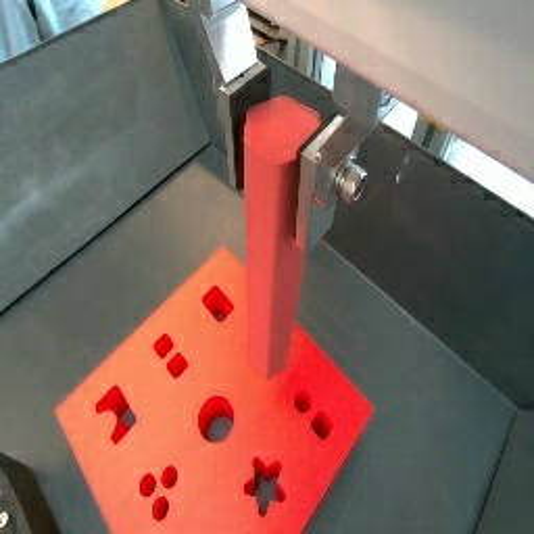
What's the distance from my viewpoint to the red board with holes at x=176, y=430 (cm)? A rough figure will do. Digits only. 32
